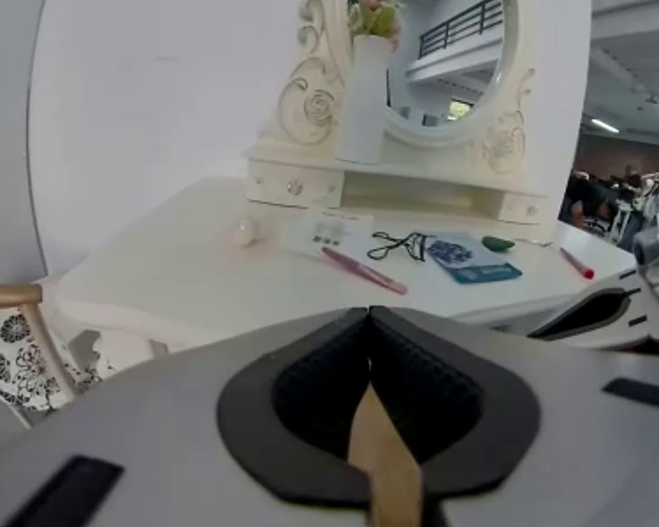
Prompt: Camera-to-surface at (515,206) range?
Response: about 52.7 centimetres

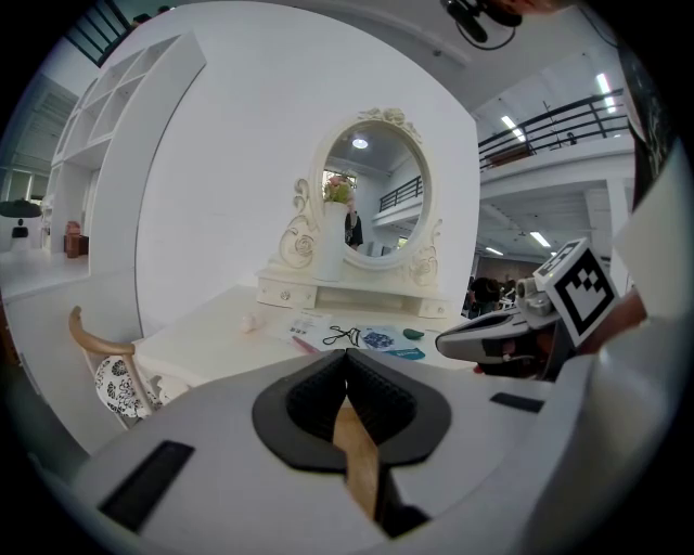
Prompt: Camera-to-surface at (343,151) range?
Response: about 54.3 centimetres

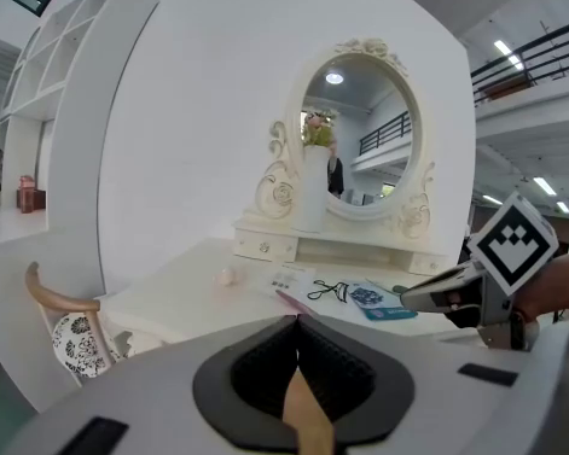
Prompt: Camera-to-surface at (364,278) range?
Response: about 43.9 centimetres

